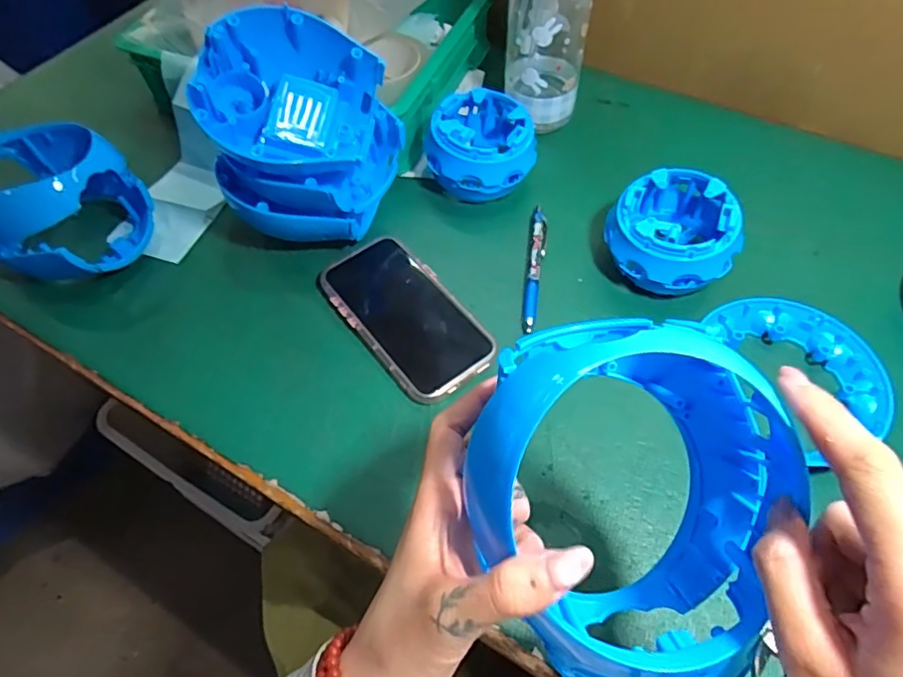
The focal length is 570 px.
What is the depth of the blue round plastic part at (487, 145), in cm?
55.1
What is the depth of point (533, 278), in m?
0.504
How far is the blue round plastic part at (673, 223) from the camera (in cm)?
48.1
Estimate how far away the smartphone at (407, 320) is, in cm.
47.8
